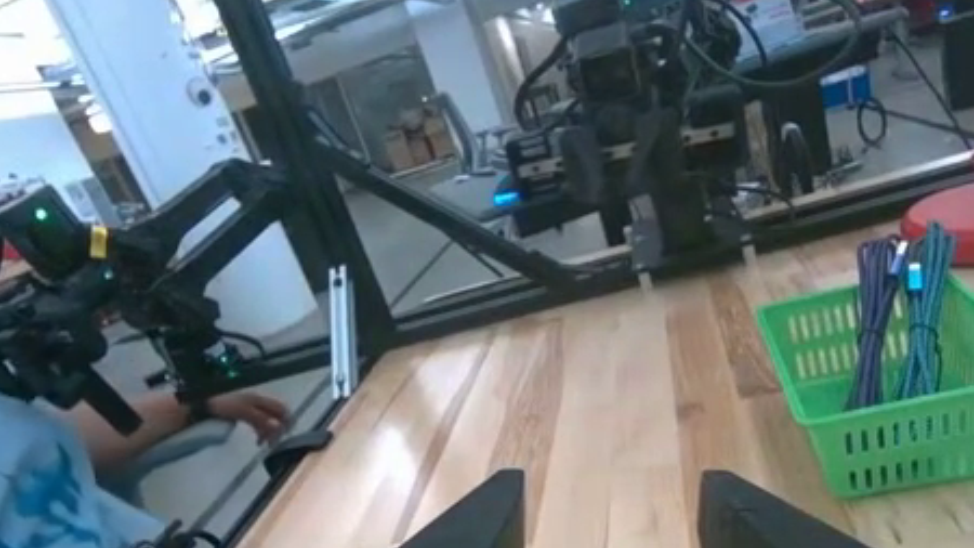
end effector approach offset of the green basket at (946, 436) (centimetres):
19
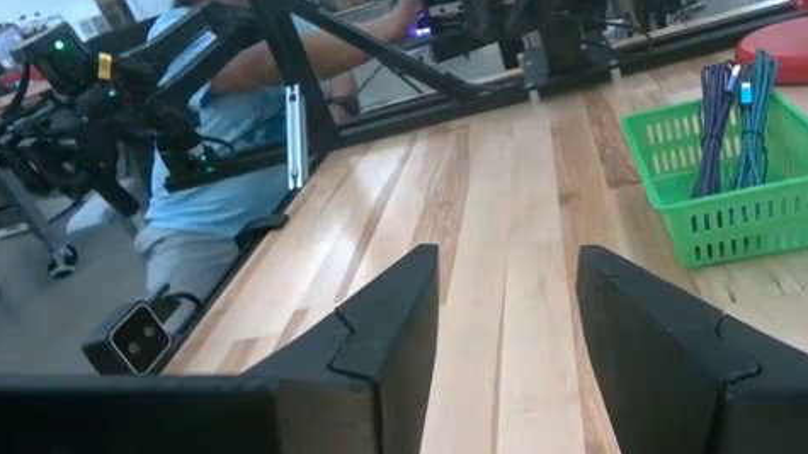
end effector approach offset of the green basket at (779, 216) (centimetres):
19
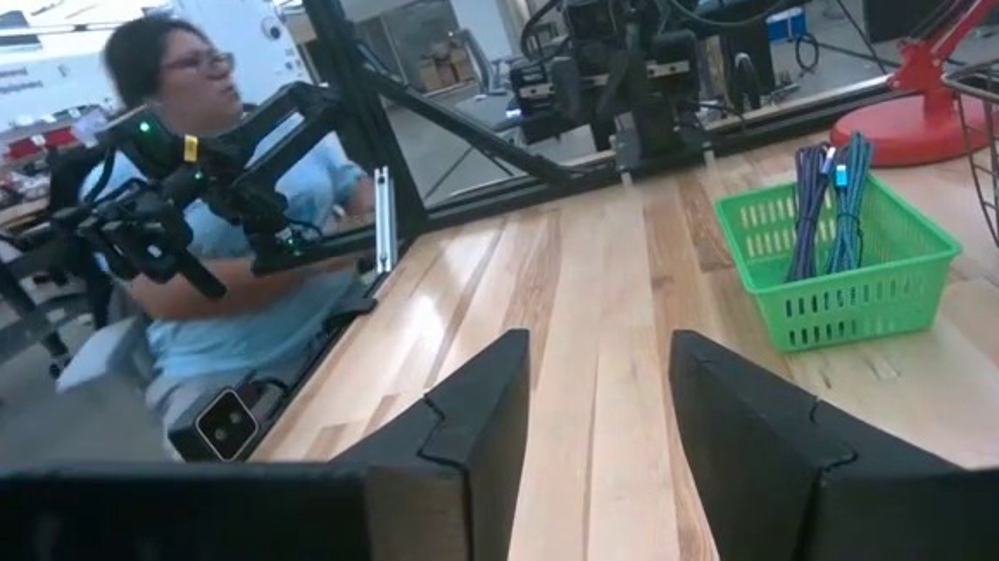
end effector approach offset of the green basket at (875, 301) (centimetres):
19
